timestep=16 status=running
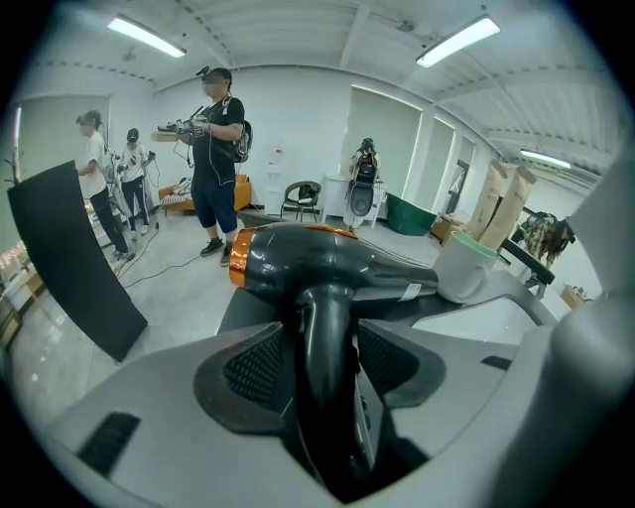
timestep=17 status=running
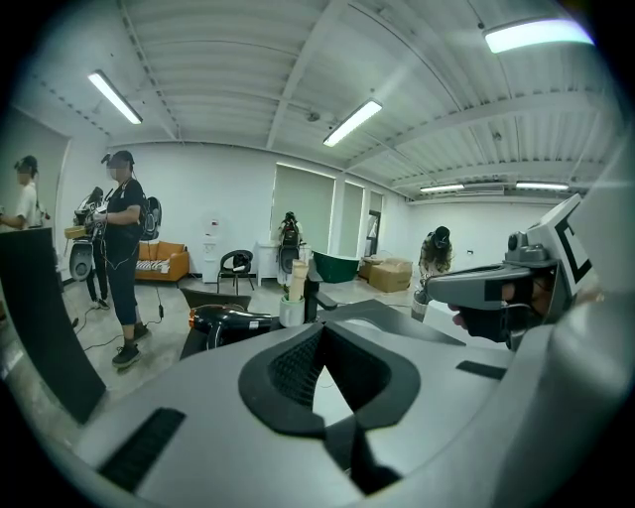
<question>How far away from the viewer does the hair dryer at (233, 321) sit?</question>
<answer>0.34 m.</answer>
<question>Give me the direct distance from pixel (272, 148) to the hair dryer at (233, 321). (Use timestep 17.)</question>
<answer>3.15 m.</answer>
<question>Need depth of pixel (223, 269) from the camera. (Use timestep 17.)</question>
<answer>2.03 m.</answer>
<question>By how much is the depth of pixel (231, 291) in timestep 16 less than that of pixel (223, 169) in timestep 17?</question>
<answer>1.30 m.</answer>
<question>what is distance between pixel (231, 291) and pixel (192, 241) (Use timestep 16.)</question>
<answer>1.03 m.</answer>
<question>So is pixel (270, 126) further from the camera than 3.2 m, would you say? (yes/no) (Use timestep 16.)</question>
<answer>No.</answer>
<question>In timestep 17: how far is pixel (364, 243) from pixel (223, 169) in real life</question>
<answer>3.85 m.</answer>
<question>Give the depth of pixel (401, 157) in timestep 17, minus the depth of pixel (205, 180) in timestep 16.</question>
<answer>1.67 m.</answer>
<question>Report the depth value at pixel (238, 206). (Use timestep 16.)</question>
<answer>2.17 m.</answer>
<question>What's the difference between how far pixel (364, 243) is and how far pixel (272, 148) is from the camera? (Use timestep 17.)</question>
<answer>1.69 m.</answer>
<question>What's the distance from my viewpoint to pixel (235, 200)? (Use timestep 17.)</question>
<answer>2.54 m.</answer>
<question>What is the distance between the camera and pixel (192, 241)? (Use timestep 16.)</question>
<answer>1.45 m.</answer>
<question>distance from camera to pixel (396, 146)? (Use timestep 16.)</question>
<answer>2.34 m.</answer>
